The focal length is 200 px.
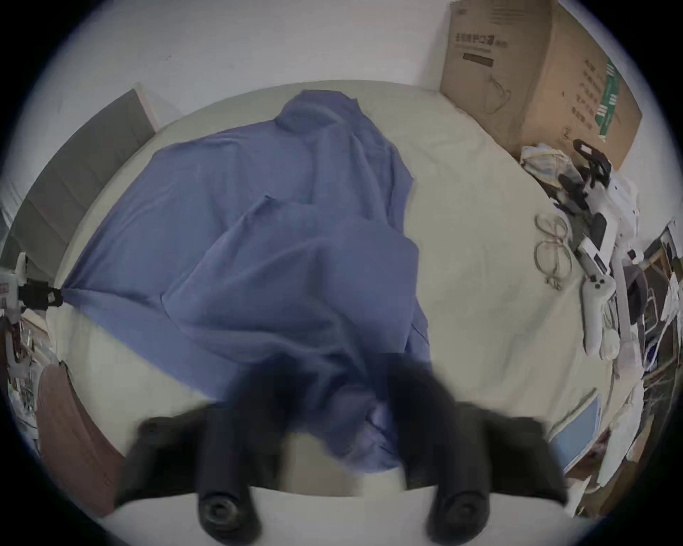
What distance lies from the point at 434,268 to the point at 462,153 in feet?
0.855

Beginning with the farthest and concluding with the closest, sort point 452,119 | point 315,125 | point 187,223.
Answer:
point 452,119
point 315,125
point 187,223

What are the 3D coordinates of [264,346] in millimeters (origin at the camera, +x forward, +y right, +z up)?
(171, -71, -68)

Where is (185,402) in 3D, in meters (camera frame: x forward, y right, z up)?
(0.112, -0.130, -0.108)

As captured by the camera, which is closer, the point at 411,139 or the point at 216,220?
the point at 216,220

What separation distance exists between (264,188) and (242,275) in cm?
10.4

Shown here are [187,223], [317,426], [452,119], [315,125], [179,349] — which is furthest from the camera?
[452,119]

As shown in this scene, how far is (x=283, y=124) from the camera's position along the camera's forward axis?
11.21 inches

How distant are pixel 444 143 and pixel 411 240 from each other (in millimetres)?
250

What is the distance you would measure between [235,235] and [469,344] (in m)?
0.273

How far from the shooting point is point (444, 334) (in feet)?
0.462

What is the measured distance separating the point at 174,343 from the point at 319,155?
0.934 ft

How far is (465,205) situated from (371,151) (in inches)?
5.58

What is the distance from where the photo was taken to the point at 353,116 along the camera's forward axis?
28.1 centimetres

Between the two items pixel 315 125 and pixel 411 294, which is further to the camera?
pixel 315 125

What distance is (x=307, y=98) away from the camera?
10.06 inches

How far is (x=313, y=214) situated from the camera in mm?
244

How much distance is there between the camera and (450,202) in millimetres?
207

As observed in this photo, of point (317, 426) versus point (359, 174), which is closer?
point (317, 426)

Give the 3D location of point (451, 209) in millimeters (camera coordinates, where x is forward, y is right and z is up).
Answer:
(202, 126, 73)

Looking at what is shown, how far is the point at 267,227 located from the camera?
9.40 inches

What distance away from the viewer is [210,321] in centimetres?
18.1

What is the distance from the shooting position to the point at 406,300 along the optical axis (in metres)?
0.193
